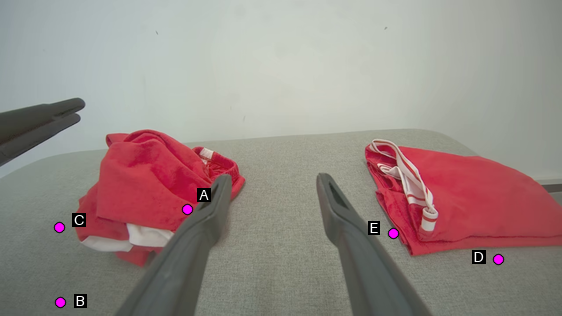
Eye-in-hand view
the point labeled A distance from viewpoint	20.0 cm
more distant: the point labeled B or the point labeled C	the point labeled C
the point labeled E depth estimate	23.1 cm
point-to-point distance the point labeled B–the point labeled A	16.2 cm
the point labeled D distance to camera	19.9 cm
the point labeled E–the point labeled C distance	42.1 cm
